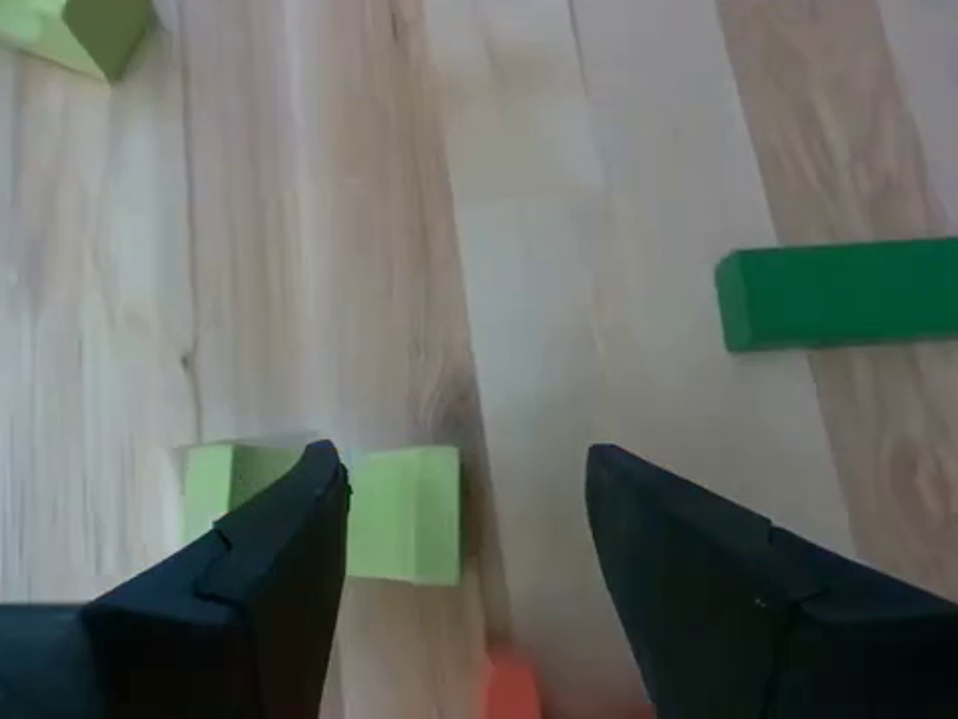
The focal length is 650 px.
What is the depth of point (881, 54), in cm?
18.7
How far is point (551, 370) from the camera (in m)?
0.173
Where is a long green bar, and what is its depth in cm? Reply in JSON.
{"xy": [869, 292], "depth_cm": 15.9}
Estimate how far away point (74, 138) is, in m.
0.197
